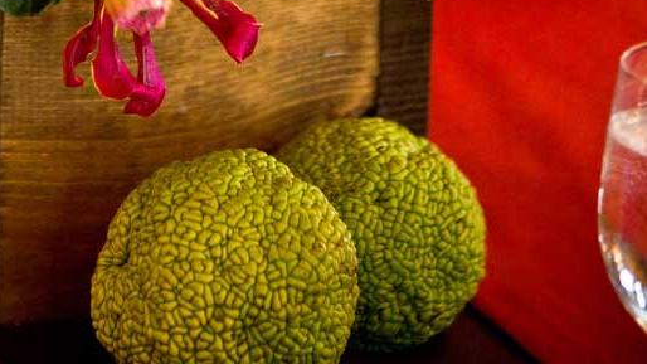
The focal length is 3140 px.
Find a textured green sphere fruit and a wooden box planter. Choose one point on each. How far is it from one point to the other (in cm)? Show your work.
Textured green sphere fruit: pixel (227, 285), depth ~ 118.2 cm
Wooden box planter: pixel (76, 156), depth ~ 128.8 cm
Gap in the image plane ~ 6.8 cm
Depth gap = 128.8 - 118.2 = 10.6 cm
Straight-line distance = sqrt(gap in the image plane**2 + depth gap**2) = sqrt(6.8**2 + 10.6**2) = 12.6 cm
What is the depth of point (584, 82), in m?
1.523
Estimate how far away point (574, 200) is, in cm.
141.4
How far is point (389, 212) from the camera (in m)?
1.254
